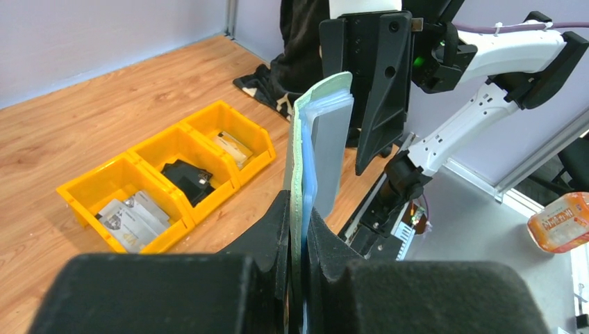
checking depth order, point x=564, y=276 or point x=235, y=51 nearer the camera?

point x=564, y=276

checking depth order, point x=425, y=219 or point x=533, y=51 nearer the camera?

point x=533, y=51

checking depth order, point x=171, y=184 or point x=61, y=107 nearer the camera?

point x=171, y=184

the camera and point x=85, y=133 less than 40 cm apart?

no

